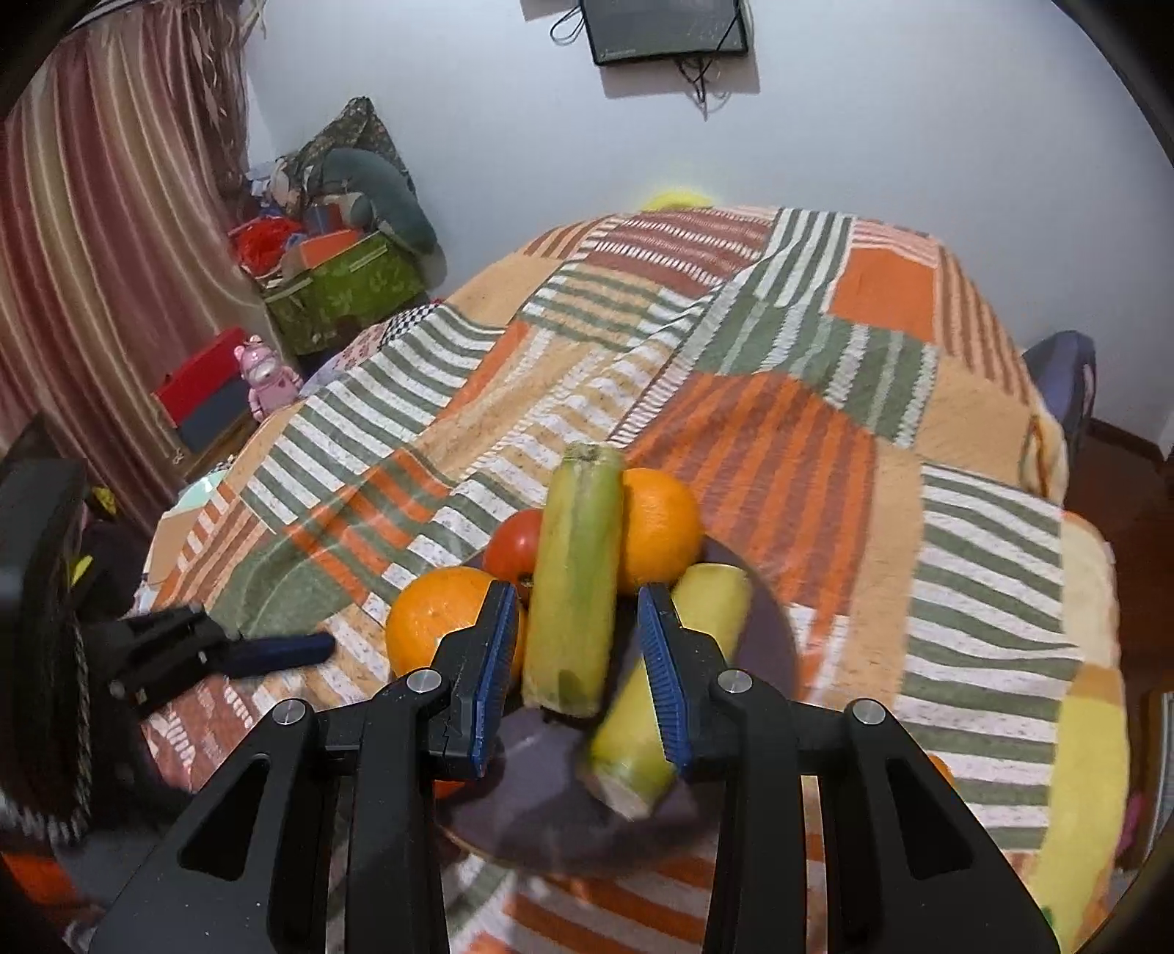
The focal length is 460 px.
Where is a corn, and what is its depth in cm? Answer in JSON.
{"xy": [572, 597], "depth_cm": 17.4}
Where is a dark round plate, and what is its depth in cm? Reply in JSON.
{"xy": [532, 816], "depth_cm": 14.9}
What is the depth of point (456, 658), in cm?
8.5
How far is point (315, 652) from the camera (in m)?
0.160
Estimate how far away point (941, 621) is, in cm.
16.7
